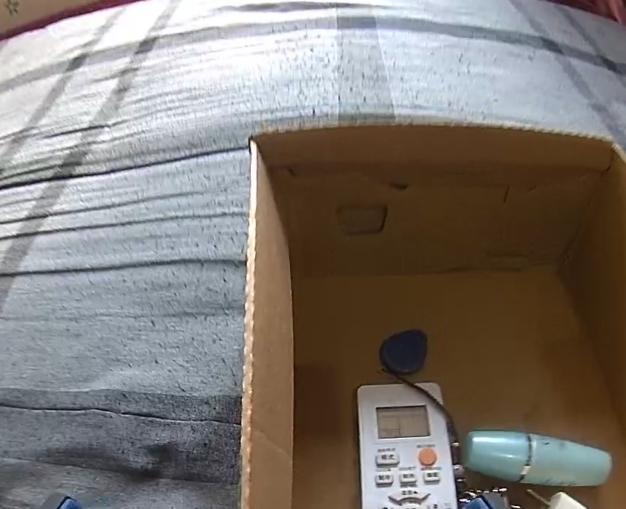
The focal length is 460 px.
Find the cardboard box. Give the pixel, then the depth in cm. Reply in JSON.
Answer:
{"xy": [260, 418], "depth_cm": 14.3}

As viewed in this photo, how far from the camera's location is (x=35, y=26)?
1047mm

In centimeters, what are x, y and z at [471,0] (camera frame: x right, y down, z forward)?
(28.5, -47.3, 69.8)

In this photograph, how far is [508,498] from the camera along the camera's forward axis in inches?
7.75

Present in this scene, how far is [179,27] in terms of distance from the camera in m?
0.65

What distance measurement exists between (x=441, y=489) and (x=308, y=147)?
0.18m

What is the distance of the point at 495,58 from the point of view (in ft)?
1.83

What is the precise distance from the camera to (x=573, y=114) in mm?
471

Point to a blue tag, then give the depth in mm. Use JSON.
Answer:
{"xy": [405, 348], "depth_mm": 265}

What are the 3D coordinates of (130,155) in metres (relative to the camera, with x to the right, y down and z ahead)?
(-0.182, -0.109, 0.437)

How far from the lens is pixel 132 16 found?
71.6cm

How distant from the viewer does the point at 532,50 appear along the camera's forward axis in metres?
0.59

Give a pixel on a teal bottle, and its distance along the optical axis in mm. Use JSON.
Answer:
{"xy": [538, 459], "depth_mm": 194}

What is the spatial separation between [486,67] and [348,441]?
0.51m

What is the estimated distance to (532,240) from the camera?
0.938 ft

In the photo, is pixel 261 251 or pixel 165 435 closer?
pixel 261 251

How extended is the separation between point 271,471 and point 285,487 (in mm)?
17

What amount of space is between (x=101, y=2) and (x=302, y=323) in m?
1.24

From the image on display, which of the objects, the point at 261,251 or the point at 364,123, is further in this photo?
the point at 364,123

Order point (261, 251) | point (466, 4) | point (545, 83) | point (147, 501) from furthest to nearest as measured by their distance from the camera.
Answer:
1. point (466, 4)
2. point (545, 83)
3. point (147, 501)
4. point (261, 251)
